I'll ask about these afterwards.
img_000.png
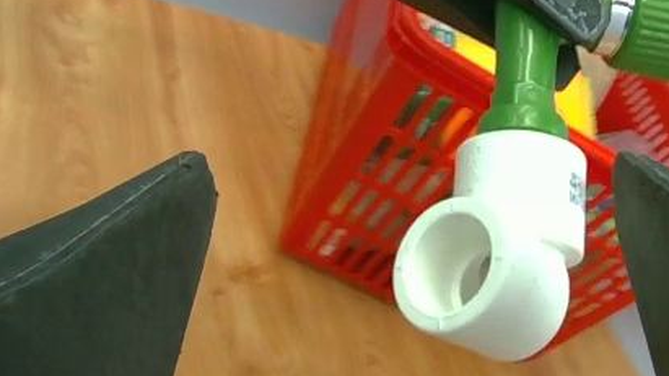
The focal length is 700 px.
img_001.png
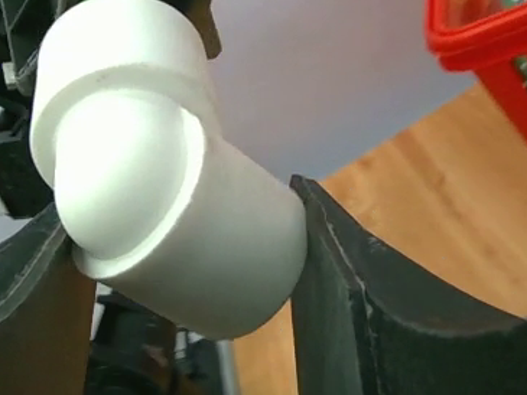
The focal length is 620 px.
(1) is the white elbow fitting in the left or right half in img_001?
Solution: Left
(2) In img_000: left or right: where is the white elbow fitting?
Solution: Right
